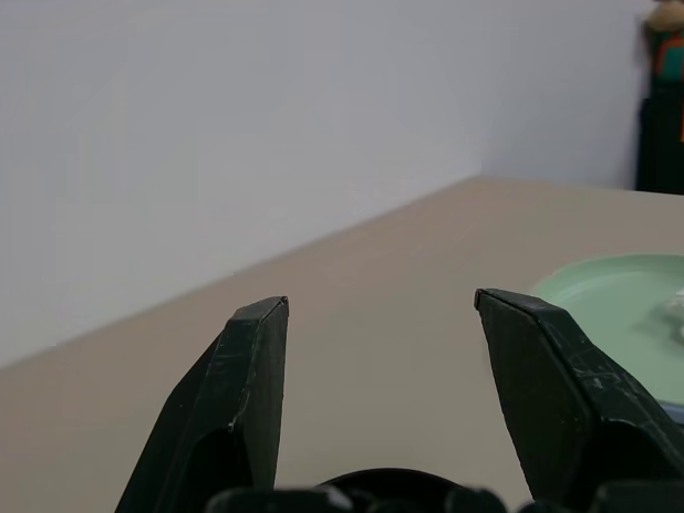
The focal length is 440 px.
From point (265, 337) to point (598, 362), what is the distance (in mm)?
54

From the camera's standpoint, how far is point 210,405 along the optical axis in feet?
0.203

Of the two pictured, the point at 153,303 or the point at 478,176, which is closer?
the point at 153,303

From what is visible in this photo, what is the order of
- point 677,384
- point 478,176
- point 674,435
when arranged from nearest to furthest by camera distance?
point 674,435 < point 677,384 < point 478,176

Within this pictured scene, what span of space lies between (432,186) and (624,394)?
79.7 centimetres

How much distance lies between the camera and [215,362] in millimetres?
69

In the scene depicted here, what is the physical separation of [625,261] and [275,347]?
0.441 meters

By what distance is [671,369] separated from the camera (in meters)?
0.298

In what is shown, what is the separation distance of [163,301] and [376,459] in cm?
42.3

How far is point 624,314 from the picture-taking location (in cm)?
36.2

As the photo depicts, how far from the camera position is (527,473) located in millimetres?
78

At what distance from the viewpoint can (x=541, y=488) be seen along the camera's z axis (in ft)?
0.236

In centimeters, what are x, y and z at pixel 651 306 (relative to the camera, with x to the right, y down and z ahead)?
(26.0, 4.2, 36.4)

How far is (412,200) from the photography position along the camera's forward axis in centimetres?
81.2

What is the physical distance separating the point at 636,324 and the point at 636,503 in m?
0.360

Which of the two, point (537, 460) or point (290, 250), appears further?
point (290, 250)

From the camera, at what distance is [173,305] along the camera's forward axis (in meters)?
0.547

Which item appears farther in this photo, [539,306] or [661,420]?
[539,306]

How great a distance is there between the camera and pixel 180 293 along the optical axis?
1.988ft

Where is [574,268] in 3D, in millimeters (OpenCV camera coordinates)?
(225, 11, 420)

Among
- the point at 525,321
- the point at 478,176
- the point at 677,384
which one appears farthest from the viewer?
the point at 478,176

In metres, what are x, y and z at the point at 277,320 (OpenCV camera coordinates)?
(-0.013, 0.013, 0.091)

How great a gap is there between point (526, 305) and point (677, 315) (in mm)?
343
